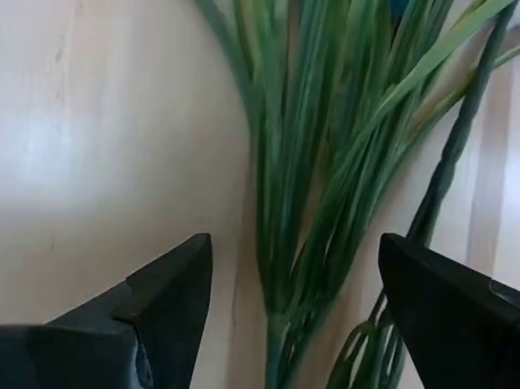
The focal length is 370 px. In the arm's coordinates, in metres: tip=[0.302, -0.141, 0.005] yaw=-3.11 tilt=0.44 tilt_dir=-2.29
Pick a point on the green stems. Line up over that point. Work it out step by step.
Green stems: pixel (305, 151)
Spot straight below the gripper: (288, 248)
Error right in the picture: about 0.005 m
Error up in the picture: about 0.030 m
Picture right, in the arm's axes = (cos(yaw), sin(yaw)) = (cos(-3.11), sin(-3.11)) = (-1.000, -0.032)
Picture up, in the arm's axes = (-sin(yaw), cos(yaw)) = (0.032, -1.000)
Move = error right * picture right + error up * picture up = 0.005 * (-1.000, -0.032) + 0.030 * (0.032, -1.000) = (-0.004, -0.030) m
New position = tip + move = (0.302, -0.141) + (-0.004, -0.030) = (0.298, -0.171) m
Length of the move = sqrt((-0.004)^2 + (-0.030)^2) = 0.030 m
Lined up already (within 0.02 m)? 0.030 >= 0.02, so no
